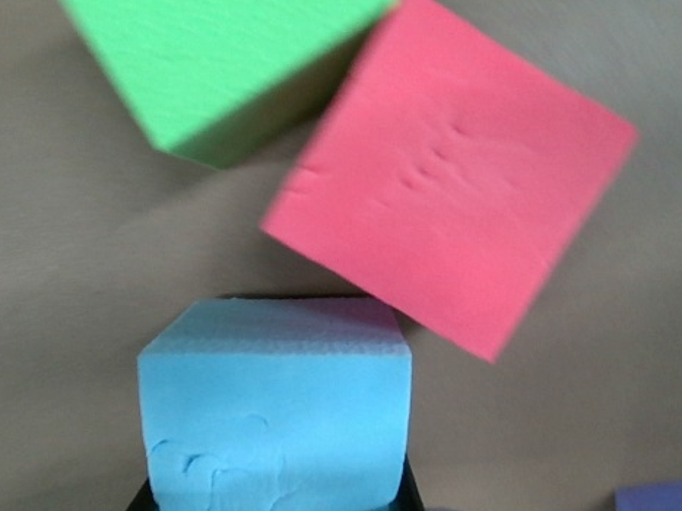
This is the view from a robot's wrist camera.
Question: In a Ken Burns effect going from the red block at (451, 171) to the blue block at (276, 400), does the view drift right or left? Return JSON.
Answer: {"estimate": "left"}

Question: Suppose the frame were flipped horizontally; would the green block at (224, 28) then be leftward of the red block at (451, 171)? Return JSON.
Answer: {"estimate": "no"}

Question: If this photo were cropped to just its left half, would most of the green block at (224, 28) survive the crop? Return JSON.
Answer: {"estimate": "yes"}

